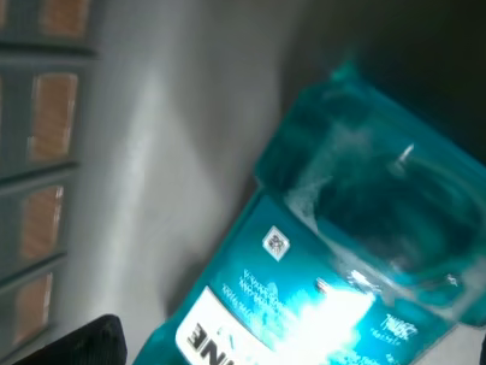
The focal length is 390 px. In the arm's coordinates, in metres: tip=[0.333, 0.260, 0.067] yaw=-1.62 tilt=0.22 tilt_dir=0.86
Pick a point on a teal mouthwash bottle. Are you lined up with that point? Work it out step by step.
Teal mouthwash bottle: pixel (371, 308)
Where the gripper would land: (306, 305)
Offset right in the image ~ 0.018 m
Offset up in the image ~ 0.001 m
Image right, in the arm's axes = (cos(yaw), sin(yaw)) = (cos(-1.62), sin(-1.62)) = (-0.049, -0.999)
Image up, in the arm's axes = (-sin(yaw), cos(yaw)) = (0.999, -0.049)
Move = offset right * image right + offset up * image up = 0.018 * (-0.049, -0.999) + 0.001 * (0.999, -0.049) = (0.000, -0.018) m
Target = tip + move = (0.333, 0.260) + (0.000, -0.018) = (0.333, 0.242) m
Distance to move = sqrt(0.000**2 + (-0.018)**2) = 0.018 m
Lined up (within 0.02 m)? 0.018 < 0.02, so yes
